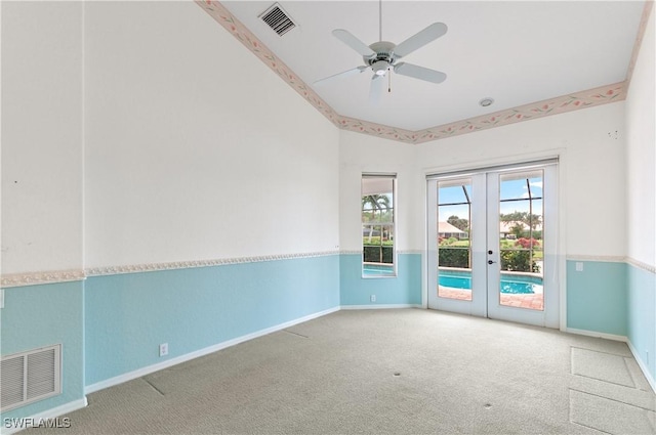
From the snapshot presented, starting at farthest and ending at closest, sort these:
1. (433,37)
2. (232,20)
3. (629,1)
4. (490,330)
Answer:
(490,330) > (232,20) > (629,1) > (433,37)

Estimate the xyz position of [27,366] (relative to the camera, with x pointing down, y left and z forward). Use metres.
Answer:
(1.01, 2.03, 2.13)

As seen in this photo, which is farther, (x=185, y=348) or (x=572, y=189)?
(x=572, y=189)

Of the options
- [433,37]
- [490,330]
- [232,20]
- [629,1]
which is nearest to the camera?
[433,37]

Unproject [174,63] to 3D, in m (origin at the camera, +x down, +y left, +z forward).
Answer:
(-1.52, 1.52, 3.12)

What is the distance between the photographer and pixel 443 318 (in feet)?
15.9

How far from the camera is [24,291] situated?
2135 millimetres

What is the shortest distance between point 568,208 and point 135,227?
5171 millimetres

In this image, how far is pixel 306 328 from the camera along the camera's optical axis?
434 centimetres

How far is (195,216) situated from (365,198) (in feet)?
10.4

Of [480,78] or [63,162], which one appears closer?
[63,162]

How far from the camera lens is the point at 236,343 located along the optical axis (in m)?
3.65

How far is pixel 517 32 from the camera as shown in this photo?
3201 mm

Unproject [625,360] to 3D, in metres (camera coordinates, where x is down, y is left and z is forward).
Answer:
(1.49, -3.10, 3.29)

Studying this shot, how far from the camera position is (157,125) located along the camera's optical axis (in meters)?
2.97

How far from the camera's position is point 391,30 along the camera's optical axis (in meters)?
3.29

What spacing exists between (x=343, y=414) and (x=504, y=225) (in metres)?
3.84

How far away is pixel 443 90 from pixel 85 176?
14.0 feet

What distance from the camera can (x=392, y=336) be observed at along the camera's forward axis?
158 inches

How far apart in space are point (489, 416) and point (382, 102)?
4.10m

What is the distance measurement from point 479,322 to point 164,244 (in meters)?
4.32

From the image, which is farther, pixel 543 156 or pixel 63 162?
pixel 543 156

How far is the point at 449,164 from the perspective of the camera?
5.33 meters
